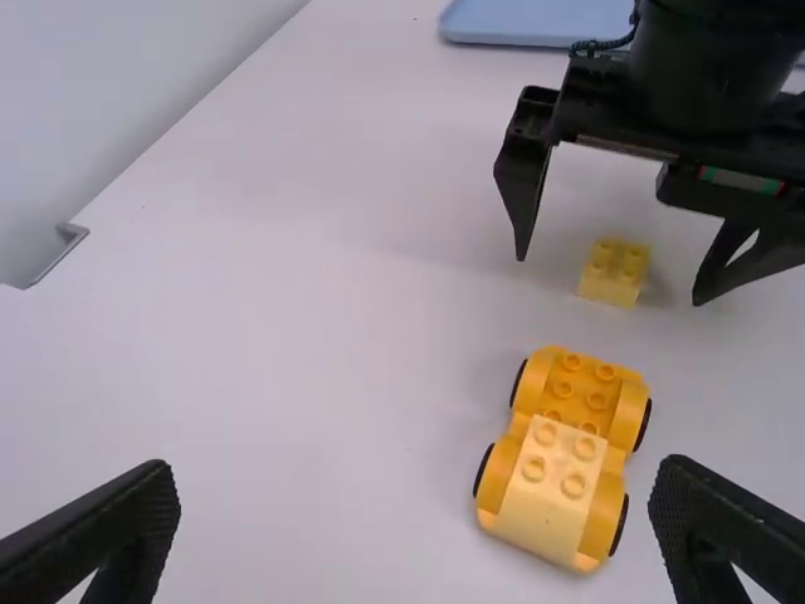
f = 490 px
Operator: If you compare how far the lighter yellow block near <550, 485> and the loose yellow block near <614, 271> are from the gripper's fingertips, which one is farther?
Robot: The loose yellow block.
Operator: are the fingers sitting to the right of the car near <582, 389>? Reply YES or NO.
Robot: NO.
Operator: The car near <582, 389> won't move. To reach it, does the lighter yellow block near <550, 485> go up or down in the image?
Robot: Up.
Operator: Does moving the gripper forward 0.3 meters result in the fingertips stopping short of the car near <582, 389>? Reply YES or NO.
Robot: NO.
